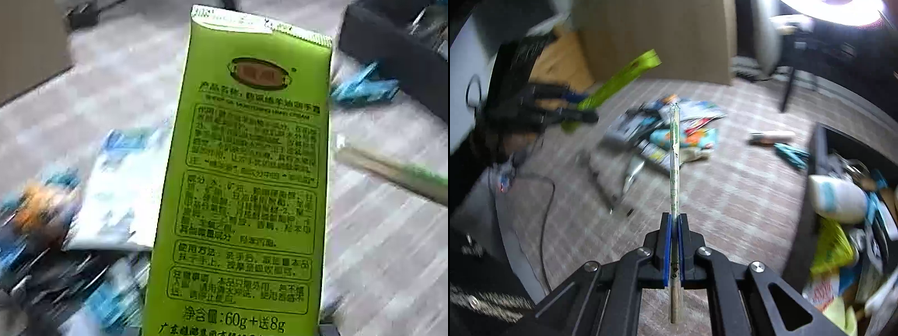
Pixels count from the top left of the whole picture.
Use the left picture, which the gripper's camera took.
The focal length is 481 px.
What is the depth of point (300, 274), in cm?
10.9
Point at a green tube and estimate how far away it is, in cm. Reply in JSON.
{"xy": [239, 247], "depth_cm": 10.7}
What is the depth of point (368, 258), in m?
0.260
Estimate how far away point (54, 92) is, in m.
0.319
